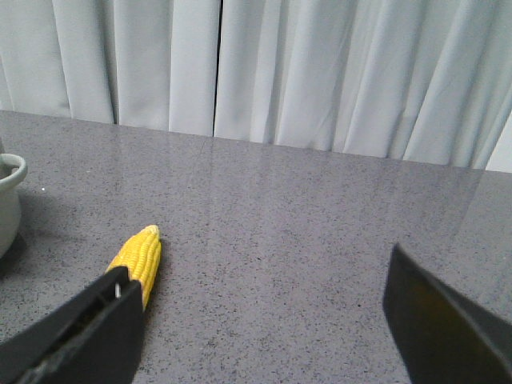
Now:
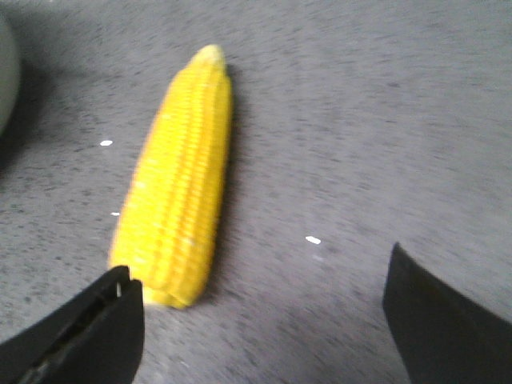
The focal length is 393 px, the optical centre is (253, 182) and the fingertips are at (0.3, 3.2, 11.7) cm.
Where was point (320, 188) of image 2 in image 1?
[208, 310]
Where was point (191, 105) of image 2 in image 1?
[138, 252]
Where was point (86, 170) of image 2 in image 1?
[51, 293]
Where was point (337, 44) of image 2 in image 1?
[229, 234]
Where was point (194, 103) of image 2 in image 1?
[140, 251]
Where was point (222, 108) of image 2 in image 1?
[156, 257]
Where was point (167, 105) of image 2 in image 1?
[122, 251]
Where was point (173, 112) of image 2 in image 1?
[126, 254]
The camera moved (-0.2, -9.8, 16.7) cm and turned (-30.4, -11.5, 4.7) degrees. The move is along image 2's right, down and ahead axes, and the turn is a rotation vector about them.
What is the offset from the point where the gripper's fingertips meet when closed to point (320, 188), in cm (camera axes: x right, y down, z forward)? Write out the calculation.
Same point in image 1: (208, 310)
Lens distortion: small
Corrected for the turn = (208, 310) rotated by (30.4, 11.5, -4.7) degrees = (291, 95)
Shift in y = 95 − 188 = -93 px
Pixels from centre = 95 − 182 = -87 px
Depth = (focal length × move down − pixels from centre × move ahead) ÷ shift = (393 × (-9.8) − (-87) × 16.7) ÷ (-93) = (-3851.4 − (-1452.9)) ÷ (-93) = -2398.5 ÷ (-93) = 25.8 cm
Right of the camera = (x − centre x) × depth ÷ focal length = (320 − 253) × 25.8 ÷ 393 = 4.4 cm
Down from the camera = (y − centre y) × depth ÷ focal length = (188 − 182) × 25.8 ÷ 393 = 0.4 cm
Offset = (right, down, depth) − fingertips = (4.4, 0.4, 25.8) − (0.3, 3.2, 11.7) = (4.1, -2.8, 14.1) cm
Would closing now pinch that exact spot? no
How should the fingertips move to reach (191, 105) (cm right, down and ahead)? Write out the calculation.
Same point in image 1: (138, 252)
Lens distortion: small
Corrected for the turn = (138, 252) rotated by (30.4, 11.5, -4.7) degrees = (216, 44)
Shift in y = 44 − 105 = -61 px
Pixels from centre = 44 − 182 = -138 px
Depth = (focal length × move down − pixels from centre × move ahead) ÷ shift = (393 × (-9.8) − (-138) × 16.7) ÷ (-61) = (-3851.4 − (-2304.6)) ÷ (-61) = -1546.8 ÷ (-61) = 25.4 cm
Right of the camera = (x − centre x) × depth ÷ focal length = (191 − 253) × 25.4 ÷ 393 = -4.0 cm
Down from the camera = (y − centre y) × depth ÷ focal length = (105 − 182) × 25.4 ÷ 393 = -5.0 cm
Offset = (right, down, depth) − fingertips = (-4.0, -5.0, 25.4) − (0.3, 3.2, 11.7) = (-4.3, -8.2, 13.7) cm
Would closing now pinch that exact spot? no
